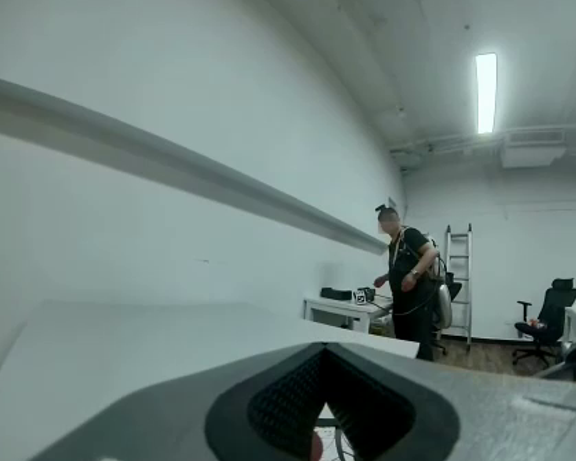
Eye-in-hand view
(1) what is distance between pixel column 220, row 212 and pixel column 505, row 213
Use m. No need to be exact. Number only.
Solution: 3.7
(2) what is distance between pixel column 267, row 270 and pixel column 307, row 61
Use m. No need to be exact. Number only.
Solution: 1.8
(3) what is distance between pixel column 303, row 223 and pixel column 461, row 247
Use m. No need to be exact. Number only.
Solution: 2.6
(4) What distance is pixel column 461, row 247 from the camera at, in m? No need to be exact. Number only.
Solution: 2.4
